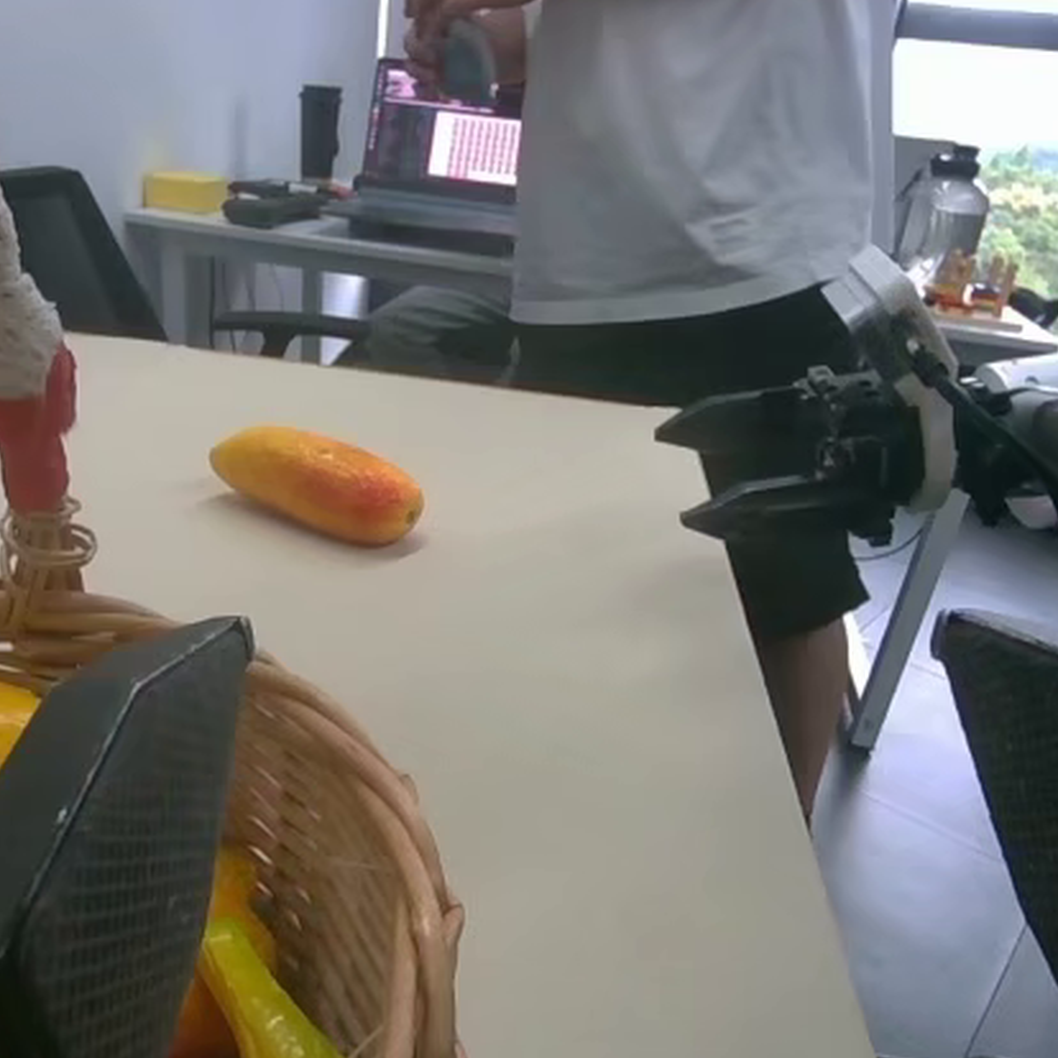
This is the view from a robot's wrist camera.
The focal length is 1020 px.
the mango @ (323, 481) aperture needed (inches) ... 1.7
the mango @ (323, 481) distance from lens (inches) ... 19.3
